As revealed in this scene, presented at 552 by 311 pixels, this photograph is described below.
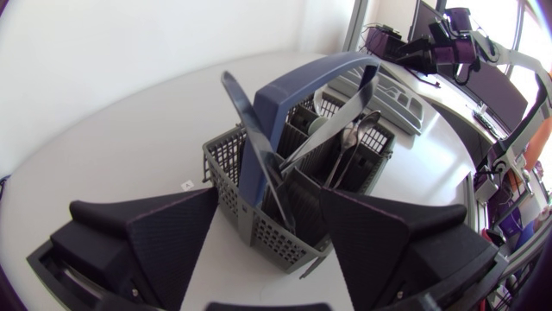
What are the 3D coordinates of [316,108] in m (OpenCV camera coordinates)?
(0.079, -0.052, 0.305)

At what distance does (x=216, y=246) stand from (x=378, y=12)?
2.436 m

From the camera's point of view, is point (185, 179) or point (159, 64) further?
point (159, 64)

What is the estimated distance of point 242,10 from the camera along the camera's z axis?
1.941ft

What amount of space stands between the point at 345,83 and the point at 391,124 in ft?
0.612

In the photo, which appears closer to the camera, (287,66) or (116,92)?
(116,92)

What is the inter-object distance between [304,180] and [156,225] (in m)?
0.160

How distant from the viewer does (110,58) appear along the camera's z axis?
1.171 ft

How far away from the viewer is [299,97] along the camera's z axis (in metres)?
0.106

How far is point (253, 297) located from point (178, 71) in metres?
0.620

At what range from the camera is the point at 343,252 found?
0.076 m

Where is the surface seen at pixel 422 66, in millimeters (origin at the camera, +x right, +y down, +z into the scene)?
(317, -154, 287)

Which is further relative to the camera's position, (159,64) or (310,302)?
(159,64)

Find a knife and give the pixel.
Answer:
(246, 122)

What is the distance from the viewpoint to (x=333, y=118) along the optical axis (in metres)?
0.159

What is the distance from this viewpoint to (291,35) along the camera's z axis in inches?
34.02

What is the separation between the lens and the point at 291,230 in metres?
0.143

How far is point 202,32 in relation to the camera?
53.6 centimetres
